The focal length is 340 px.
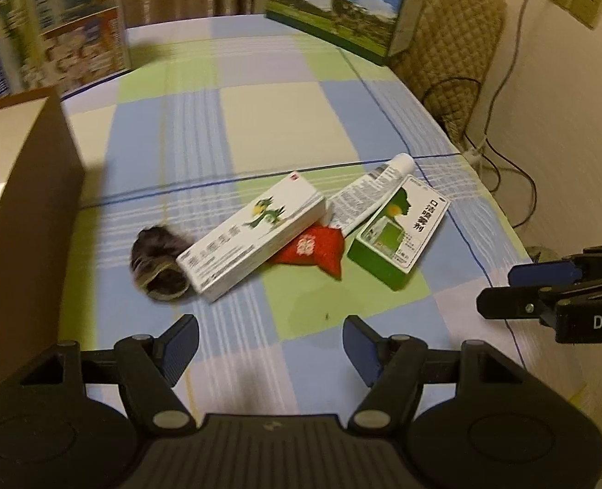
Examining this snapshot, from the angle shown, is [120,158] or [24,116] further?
[120,158]

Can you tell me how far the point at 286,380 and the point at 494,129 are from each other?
89.2 centimetres

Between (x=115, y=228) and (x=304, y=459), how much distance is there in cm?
29.3

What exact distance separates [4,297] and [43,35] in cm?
35.0

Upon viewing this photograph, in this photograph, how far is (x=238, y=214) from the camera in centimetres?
26.5

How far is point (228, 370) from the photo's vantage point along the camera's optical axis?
23.3 cm

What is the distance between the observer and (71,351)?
0.253 feet

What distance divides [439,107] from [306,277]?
0.771 metres

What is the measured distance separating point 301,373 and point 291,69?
0.417 m

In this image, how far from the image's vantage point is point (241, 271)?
257 mm

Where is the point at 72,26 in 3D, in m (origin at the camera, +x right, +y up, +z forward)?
(-0.284, 0.278, 0.296)

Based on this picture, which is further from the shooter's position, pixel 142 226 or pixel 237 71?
pixel 237 71

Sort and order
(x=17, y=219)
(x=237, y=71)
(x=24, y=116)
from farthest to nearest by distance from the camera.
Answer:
1. (x=237, y=71)
2. (x=24, y=116)
3. (x=17, y=219)

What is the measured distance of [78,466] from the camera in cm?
4.1

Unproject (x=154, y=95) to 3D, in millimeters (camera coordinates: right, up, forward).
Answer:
(-189, 196, 392)

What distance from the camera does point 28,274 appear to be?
18.3 cm

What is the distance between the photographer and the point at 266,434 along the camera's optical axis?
0.058 metres

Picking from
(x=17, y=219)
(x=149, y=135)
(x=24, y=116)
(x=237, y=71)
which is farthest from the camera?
(x=237, y=71)

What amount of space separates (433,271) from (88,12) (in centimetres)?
50.5

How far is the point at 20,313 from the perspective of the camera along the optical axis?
6.49 inches

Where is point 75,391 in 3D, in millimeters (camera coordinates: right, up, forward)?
(-50, -34, 59)

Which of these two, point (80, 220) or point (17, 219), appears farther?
point (80, 220)

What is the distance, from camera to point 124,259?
0.879ft
